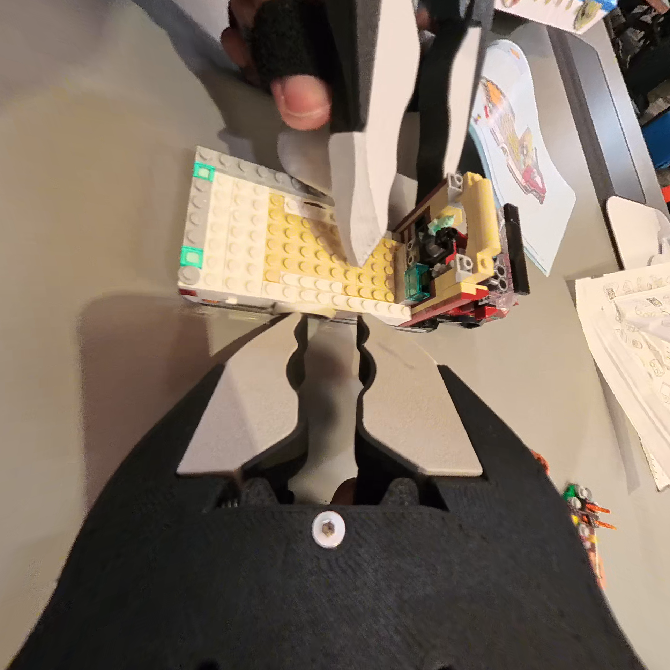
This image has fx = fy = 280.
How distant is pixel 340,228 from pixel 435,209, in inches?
2.0 in.
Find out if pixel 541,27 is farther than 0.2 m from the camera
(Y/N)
Y.
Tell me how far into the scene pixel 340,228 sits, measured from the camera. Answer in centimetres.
12.6 cm.
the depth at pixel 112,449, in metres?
0.110 m.
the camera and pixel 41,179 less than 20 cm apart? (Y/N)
Y.
